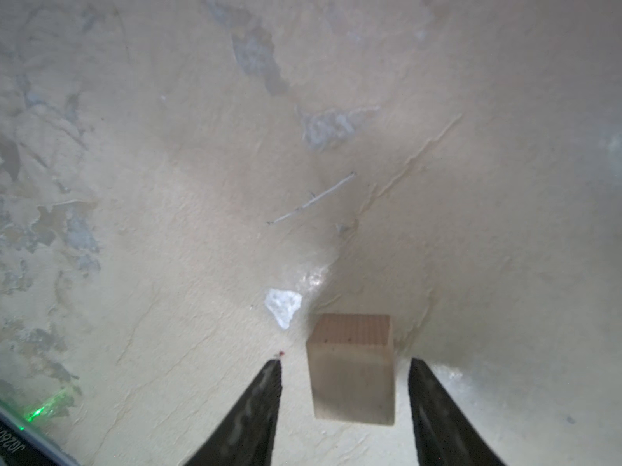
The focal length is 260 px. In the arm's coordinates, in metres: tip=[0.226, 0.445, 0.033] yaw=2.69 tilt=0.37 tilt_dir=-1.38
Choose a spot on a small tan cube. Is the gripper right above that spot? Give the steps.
Small tan cube: at (350, 369)
Spot straight below the gripper: (342, 379)
Gap right in the picture ≈ 0.003 m
Gap up in the picture ≈ 0.004 m
Picture right, in the arm's axes = (cos(yaw), sin(yaw)) = (cos(2.69), sin(2.69)) = (-0.900, 0.436)
Picture up, in the arm's axes = (-sin(yaw), cos(yaw)) = (-0.436, -0.900)
Move = gap right · picture right + gap up · picture up = 0.003 · (-0.900, 0.436) + 0.004 · (-0.436, -0.900) = (-0.004, -0.002) m
New position = tip + move = (0.226, 0.445) + (-0.004, -0.002) = (0.222, 0.443) m
Length of the move = √((-0.004)² + (-0.002)²) = 0.004 m
Lined up (within 0.02 m)? 0.004 < 0.02, so yes
